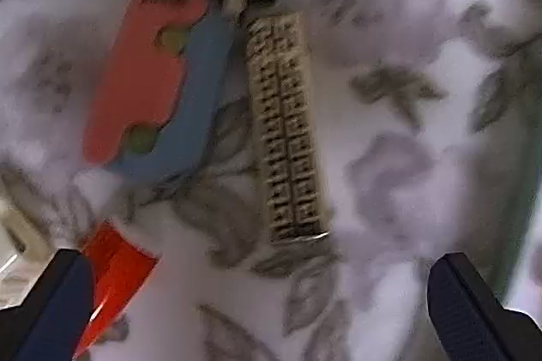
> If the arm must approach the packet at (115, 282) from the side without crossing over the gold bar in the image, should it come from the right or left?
left
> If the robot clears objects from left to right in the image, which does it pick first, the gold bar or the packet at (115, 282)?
the packet
